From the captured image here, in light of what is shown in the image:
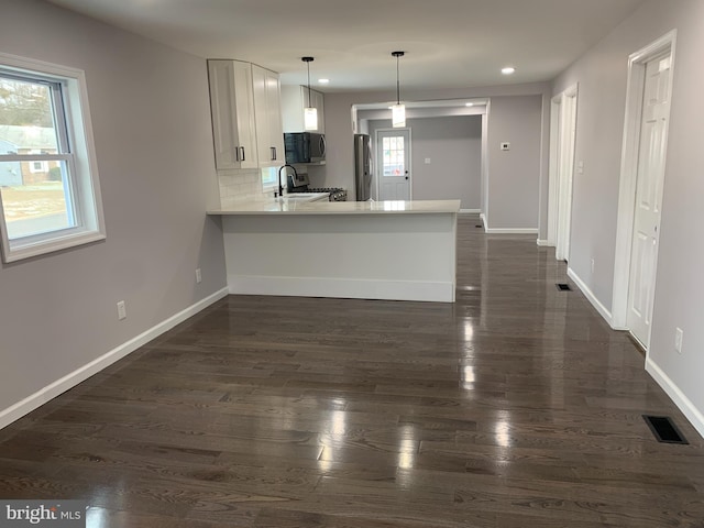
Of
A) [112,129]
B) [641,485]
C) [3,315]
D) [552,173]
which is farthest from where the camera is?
[552,173]

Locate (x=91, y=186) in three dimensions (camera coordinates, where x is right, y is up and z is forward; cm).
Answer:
(-177, 53, 346)

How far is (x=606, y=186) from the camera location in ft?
14.4

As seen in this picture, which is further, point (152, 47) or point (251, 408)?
point (152, 47)

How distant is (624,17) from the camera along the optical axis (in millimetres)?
3809

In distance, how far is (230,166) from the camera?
5082 mm

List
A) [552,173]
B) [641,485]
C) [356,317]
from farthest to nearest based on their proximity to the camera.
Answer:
[552,173], [356,317], [641,485]

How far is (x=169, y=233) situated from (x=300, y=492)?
2.85 metres

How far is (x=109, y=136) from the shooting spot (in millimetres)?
3617

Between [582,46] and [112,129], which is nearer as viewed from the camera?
[112,129]

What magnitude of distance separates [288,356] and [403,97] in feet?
17.4

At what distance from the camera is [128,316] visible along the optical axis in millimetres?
3879

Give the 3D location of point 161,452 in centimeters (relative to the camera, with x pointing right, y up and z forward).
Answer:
(-95, -94, 253)

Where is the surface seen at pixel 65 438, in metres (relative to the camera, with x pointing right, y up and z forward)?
(-1.52, -0.92, 2.69)

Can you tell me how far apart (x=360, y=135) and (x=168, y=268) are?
14.6 feet

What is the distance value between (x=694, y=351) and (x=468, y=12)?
256 centimetres

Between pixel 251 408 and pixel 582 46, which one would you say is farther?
pixel 582 46

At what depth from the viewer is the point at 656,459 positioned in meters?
2.34

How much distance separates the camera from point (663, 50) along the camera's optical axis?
10.6 feet

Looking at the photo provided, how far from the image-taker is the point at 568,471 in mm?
2271

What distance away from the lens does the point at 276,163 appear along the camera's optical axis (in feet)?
19.1

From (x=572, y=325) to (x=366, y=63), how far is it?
330cm

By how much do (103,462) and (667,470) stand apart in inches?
103
